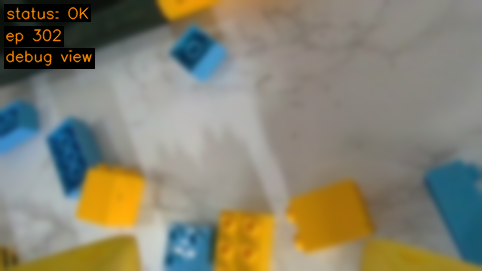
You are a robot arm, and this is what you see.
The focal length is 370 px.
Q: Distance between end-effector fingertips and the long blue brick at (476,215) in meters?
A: roughly 0.139 m
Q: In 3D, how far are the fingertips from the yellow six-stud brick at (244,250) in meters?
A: It's 0.143 m.
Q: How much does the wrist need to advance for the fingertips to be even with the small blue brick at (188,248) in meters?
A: 0.115 m more.
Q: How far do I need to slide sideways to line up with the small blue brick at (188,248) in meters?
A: About 0.042 m left, I think.
